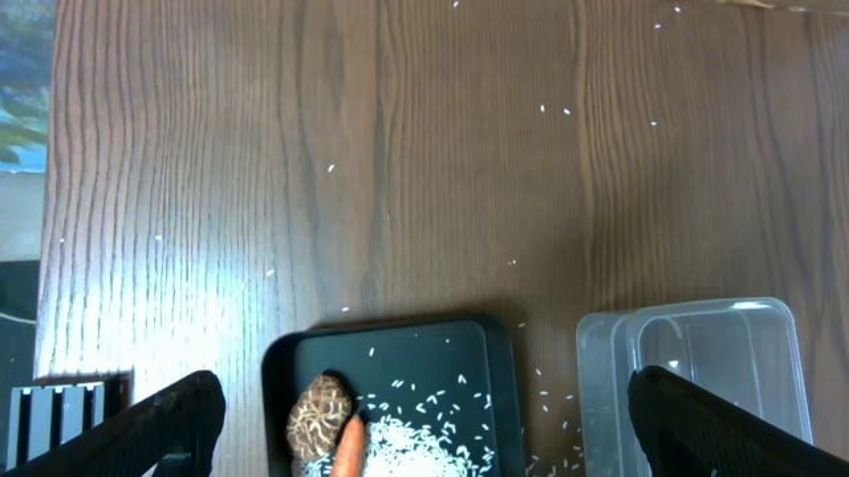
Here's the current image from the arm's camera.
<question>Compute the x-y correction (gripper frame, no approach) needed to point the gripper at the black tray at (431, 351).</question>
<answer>right by 4 mm, then down by 173 mm</answer>
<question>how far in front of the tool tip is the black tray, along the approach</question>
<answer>214 mm</answer>
